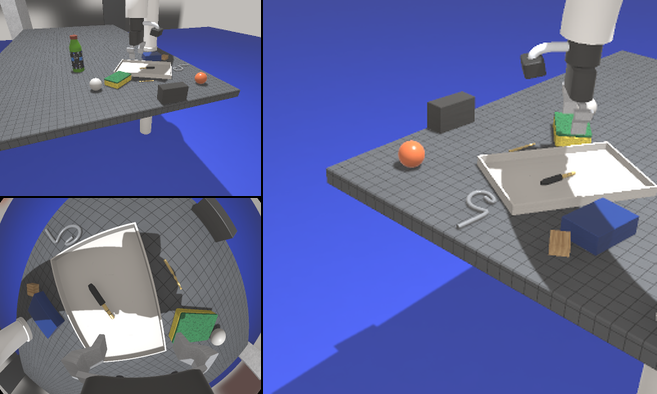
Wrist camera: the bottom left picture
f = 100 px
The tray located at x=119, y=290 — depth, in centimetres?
16 centimetres.

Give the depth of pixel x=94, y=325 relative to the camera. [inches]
7 inches.

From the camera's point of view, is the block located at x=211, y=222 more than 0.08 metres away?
Yes.

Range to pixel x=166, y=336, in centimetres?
18 centimetres.

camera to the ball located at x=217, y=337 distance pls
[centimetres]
15 centimetres.

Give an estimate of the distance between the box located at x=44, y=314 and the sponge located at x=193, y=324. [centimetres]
28 centimetres.

